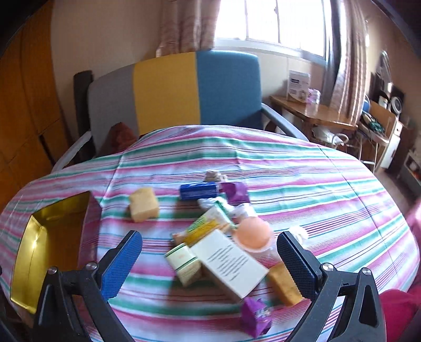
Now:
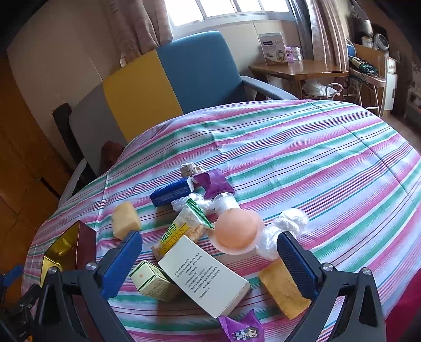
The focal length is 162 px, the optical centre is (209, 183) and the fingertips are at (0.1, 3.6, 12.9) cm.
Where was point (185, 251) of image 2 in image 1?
[218, 241]
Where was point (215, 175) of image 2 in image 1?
[240, 187]
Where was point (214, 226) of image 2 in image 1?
[237, 227]
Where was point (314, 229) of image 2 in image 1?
[308, 246]
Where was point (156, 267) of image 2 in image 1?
[191, 251]
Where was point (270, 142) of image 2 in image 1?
[282, 172]
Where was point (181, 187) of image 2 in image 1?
[210, 189]
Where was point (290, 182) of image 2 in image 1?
[294, 208]
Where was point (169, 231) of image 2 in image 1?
[197, 223]
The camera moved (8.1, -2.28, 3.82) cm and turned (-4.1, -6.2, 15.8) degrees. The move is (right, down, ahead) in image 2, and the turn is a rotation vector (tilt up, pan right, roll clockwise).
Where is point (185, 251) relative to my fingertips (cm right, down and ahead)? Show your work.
Match in image 1: (218, 241)
Lens distortion: small
With the camera's turn undone = (218, 241) rotated by (4.1, 6.2, -15.8) degrees = (249, 222)
Disparity in x = 249 − 185 = 64 px
Pixels from centre = 249 − 209 = 40 px
Depth = (focal length × move right − pixels from centre × move ahead) / disparity = (162 × 8.1 − 40 × 3.82) / 64 = (1312.2 − 152.8) / 64 = 1159.4 / 64 = 18.1 cm
Right of the camera ≈ -2.9 cm
Down from the camera ≈ 8.1 cm
From the fingertips = (right, down, depth) − fingertips = (-2.9, 8.1, 18.1) − (0.1, 3.6, 12.9) = (-3.0, 4.5, 5.2) cm
Between the fingers? no
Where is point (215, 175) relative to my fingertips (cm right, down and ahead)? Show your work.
Match in image 1: (240, 187)
Lens distortion: small
With the camera's turn undone = (240, 187) rotated by (4.1, 6.2, -15.8) degrees = (257, 164)
Disparity in x = 257 − 215 = 42 px
Pixels from centre = 257 − 209 = 48 px
Depth = (focal length × move right − pixels from centre × move ahead) / disparity = (162 × 8.1 − 48 × 3.82) / 42 = (1312.2 − 183.36) / 42 = 1128.84 / 42 = 26.9 cm
Right of the camera = (x − centre x) × depth / focal length = (215 − 209) × 26.9 / 162 = 1.0 cm
Down from the camera = (y − centre y) × depth / focal length = (175 − 183) × 26.9 / 162 = -1.3 cm
From the fingertips = (right, down, depth) − fingertips = (1.0, -1.3, 26.9) − (0.1, 3.6, 12.9) = (0.9, -4.9, 14.0) cm
Between the fingers? no
